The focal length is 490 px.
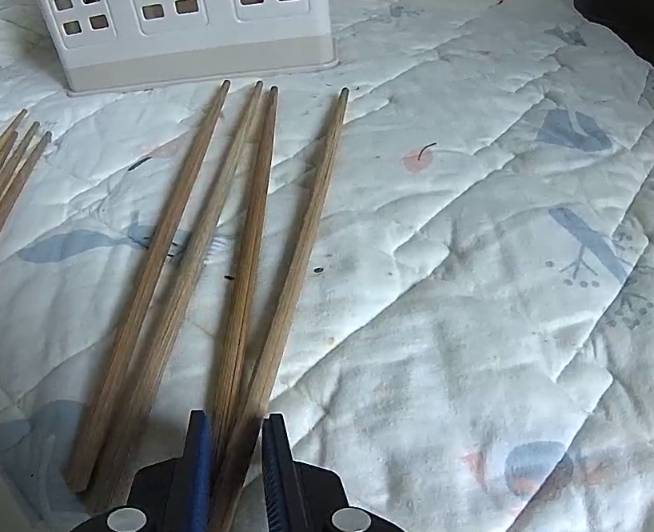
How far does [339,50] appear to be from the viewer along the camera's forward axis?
31.4 centimetres

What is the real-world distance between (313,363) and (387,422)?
0.029 meters

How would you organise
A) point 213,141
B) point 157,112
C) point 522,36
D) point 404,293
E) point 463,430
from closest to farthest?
1. point 463,430
2. point 404,293
3. point 213,141
4. point 157,112
5. point 522,36

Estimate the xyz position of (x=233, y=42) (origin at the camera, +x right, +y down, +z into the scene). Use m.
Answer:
(-0.053, -0.139, 0.280)

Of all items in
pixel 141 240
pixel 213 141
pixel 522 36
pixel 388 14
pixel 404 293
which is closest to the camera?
pixel 404 293

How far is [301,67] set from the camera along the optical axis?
294 mm

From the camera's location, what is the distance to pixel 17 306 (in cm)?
16.5

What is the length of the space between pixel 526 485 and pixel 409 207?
0.373 ft

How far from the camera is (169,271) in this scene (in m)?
0.173

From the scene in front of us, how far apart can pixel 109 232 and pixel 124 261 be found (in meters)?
0.021

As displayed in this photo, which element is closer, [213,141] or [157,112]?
[213,141]

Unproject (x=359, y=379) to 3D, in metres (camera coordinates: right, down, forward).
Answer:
(0.010, 0.033, 0.140)

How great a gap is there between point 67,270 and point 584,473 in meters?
0.195

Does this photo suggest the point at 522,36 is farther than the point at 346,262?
Yes

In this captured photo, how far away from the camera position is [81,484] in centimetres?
11.4

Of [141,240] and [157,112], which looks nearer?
[141,240]

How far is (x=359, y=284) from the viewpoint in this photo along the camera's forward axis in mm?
166

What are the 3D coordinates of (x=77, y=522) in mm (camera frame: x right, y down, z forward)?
(-66, 70, 108)

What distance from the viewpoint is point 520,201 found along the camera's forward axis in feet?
0.636

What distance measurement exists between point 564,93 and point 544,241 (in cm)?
14.8

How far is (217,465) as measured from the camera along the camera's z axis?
12.0 centimetres

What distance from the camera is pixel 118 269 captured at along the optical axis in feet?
0.579

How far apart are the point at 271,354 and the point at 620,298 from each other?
12.7cm
